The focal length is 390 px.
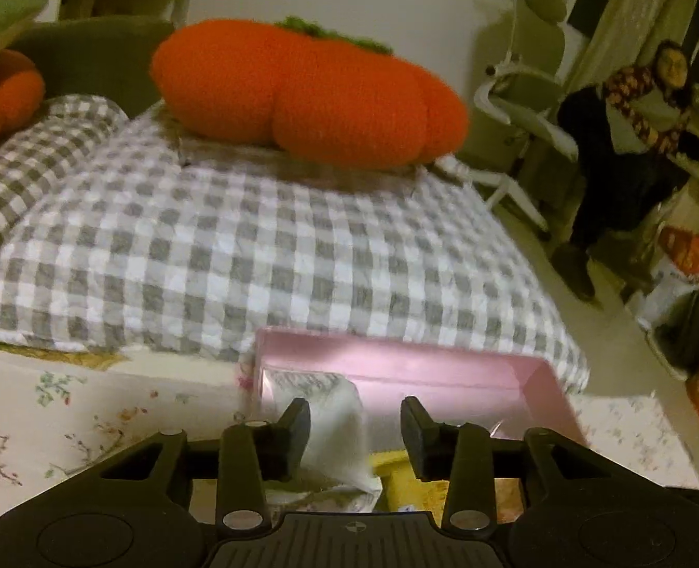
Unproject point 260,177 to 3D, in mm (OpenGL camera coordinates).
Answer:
(-84, 102, -354)

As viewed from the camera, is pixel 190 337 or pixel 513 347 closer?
pixel 190 337

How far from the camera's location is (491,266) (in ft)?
1.177

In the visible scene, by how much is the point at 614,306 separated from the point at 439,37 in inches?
60.53

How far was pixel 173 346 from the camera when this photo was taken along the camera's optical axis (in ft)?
0.849

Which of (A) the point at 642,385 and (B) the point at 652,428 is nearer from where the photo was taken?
(B) the point at 652,428

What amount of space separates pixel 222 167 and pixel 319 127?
11.1cm

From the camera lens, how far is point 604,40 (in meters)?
1.424

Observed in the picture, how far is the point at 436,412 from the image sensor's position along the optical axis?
0.961 ft

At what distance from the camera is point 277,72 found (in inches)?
11.41

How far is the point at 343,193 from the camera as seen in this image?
377 millimetres

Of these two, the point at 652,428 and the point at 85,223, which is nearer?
the point at 85,223

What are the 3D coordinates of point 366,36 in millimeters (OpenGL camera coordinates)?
(78, 1241, -1653)

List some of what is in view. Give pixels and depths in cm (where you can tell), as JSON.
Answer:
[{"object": "grey checked duvet", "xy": [252, 245], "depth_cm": 27.7}, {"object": "white packet", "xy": [341, 438]}, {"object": "floral sheet", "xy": [45, 422], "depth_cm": 18.3}, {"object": "orange pumpkin cushion", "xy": [304, 95], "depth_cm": 29.0}]

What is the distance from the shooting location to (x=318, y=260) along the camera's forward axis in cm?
29.1

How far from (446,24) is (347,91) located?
181.6 centimetres

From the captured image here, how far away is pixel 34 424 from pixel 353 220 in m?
0.299

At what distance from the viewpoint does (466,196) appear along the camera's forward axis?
20.42 inches
